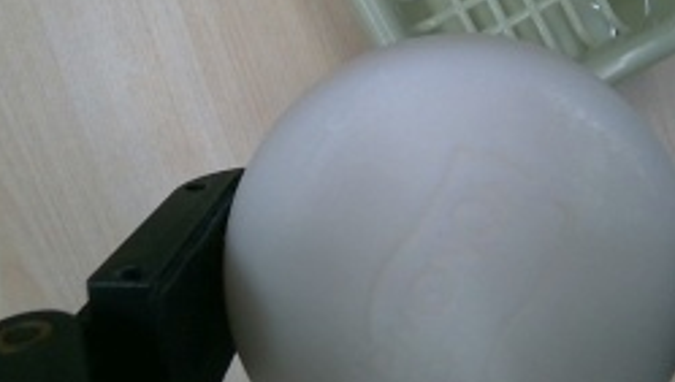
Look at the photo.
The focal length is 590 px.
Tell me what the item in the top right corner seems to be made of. It seems to be made of plastic.
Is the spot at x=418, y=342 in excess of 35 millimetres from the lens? yes
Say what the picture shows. A smooth, round, whitish object with a faint raised design is seen up close next to a black gripper part, with a pale green gridded container behind it.
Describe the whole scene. A smooth, rounded, off-white object with a faint outline on its surface fills much of the view, with a black gripper part against its left side. Part of a pale green container with a grid-like bottom shows at the top right. The surface beneath has a light wood-grain look, and the image is a little blurry.
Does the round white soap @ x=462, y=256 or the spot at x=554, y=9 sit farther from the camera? the spot at x=554, y=9
